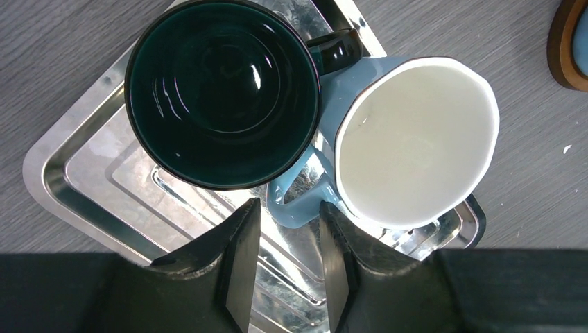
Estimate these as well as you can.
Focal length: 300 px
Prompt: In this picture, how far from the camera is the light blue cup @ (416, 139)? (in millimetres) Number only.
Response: 158

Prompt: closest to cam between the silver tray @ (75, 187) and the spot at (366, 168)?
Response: spot at (366, 168)

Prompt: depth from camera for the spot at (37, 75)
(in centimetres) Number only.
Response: 19.1

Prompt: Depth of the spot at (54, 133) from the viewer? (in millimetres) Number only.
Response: 197

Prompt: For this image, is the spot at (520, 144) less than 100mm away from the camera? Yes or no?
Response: No

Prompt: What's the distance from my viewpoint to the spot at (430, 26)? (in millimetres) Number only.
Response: 229

